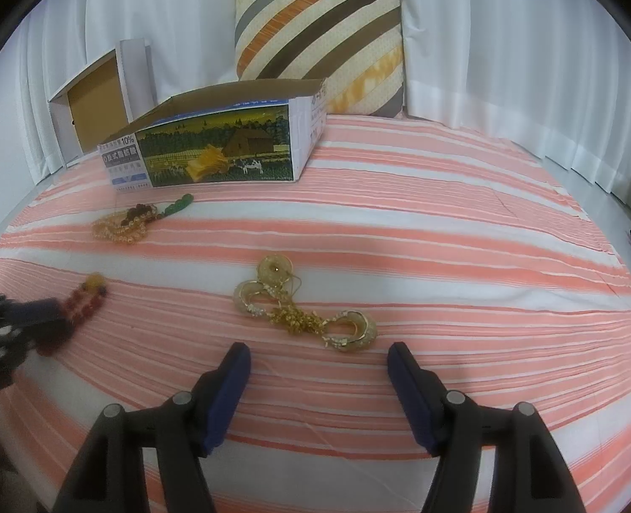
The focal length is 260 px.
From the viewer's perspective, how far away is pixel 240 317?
13.6cm

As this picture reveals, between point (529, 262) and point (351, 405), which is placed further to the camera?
point (529, 262)

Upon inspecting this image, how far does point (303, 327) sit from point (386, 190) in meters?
0.17

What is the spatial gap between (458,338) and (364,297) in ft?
0.19

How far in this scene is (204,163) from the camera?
24.4 centimetres

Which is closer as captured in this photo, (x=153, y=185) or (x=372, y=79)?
(x=153, y=185)

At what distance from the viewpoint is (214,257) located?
17.3 centimetres

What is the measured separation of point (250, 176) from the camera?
0.25m

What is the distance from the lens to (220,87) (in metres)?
0.34

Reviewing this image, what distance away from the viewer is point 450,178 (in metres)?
0.27

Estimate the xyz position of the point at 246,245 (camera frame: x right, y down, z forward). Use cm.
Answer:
(-5.0, -0.8, 18.2)

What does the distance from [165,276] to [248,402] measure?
0.358 ft

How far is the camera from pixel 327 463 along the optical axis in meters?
0.08

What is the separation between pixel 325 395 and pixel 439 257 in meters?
0.12

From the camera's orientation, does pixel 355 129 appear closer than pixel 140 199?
No

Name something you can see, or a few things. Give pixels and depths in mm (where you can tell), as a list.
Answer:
- open cardboard box [211,154]: 236 mm
- gold jewelry [294,319]: 131 mm
- curtain [534,69]

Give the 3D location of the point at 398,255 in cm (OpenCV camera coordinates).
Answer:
(5.6, -0.1, 17.2)

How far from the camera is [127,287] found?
0.15 metres
